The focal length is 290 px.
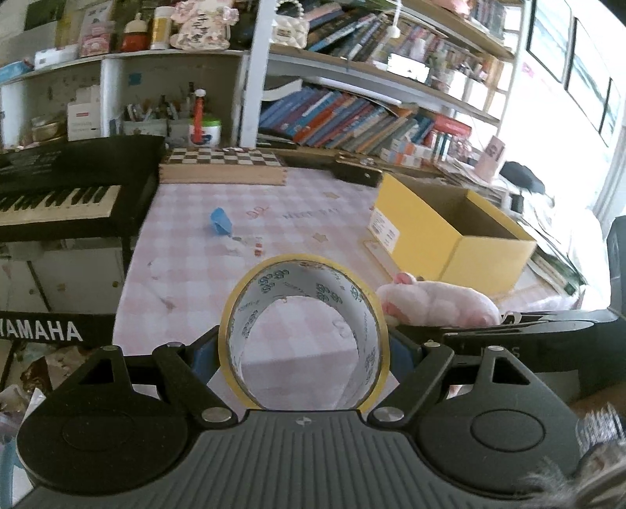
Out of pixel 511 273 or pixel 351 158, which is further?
pixel 351 158

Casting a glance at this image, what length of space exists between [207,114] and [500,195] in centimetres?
100.8

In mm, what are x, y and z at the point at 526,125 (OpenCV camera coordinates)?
(1361, -818, 1247)

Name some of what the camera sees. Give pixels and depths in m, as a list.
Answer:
- plush (438, 305): 0.186 m

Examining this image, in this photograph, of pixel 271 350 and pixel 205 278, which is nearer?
pixel 271 350

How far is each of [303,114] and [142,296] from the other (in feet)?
2.291

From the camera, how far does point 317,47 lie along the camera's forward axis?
25.71 inches

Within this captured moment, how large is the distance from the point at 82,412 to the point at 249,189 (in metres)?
0.596

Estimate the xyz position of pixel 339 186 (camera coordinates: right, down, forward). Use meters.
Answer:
(0.095, -0.187, 0.720)

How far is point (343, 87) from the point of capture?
73.7 centimetres

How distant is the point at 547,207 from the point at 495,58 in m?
1.119

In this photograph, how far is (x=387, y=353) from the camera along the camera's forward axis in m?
0.112

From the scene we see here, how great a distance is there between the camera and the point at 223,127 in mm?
828

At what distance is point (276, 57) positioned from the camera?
69.2 cm

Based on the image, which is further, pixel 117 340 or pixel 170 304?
pixel 170 304

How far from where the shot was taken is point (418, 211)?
1.355 ft

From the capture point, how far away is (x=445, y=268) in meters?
0.359

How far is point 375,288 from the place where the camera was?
406 millimetres
